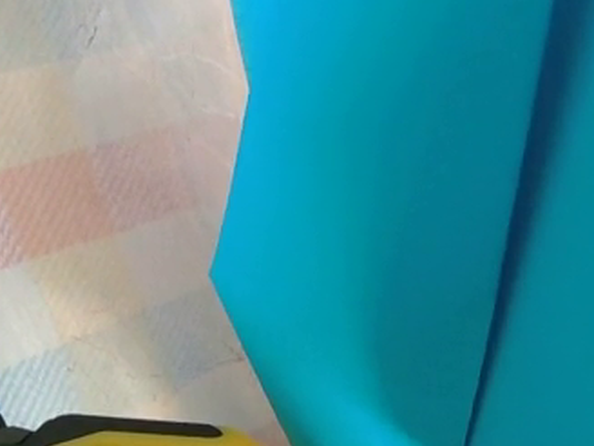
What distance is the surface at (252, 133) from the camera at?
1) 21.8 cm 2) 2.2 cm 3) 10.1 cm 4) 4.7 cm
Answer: 3)
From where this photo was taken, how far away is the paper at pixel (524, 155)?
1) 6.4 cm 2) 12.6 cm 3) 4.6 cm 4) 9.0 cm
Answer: 1)
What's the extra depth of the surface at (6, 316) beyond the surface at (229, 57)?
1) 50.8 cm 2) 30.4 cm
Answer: 2)
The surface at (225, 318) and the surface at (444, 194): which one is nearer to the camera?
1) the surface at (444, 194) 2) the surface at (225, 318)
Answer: 1)
